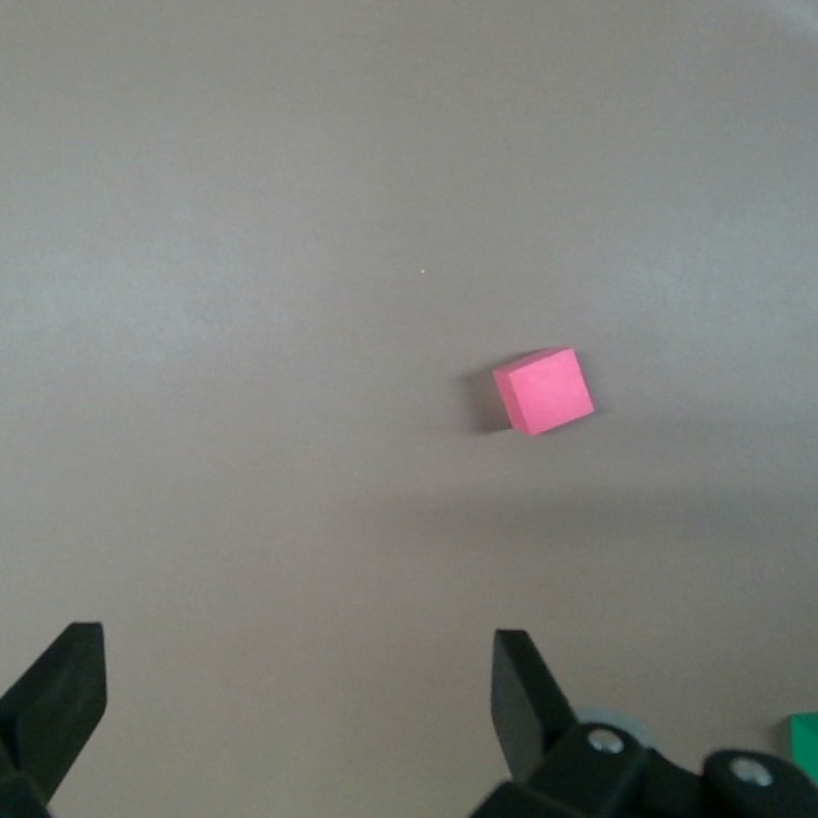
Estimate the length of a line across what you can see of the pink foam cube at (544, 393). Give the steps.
Physical size ≈ 6.5 cm
Opposite edges: (530, 354), (556, 424)
Size in the image = sqrt((556 - 530)^2 + (424 - 354)^2) = 75 px
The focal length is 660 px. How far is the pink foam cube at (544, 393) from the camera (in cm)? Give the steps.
Distance from the camera = focal length * physical size / size in the image = 660 * 6.5 / 75 = 57.2 cm
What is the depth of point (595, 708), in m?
0.660
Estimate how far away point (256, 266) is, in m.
0.619
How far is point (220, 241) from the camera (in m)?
0.617
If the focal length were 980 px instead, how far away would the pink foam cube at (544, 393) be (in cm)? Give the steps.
Distance from the camera = focal length * physical size / size in the image = 980 * 6.5 / 75 = 84.9 cm
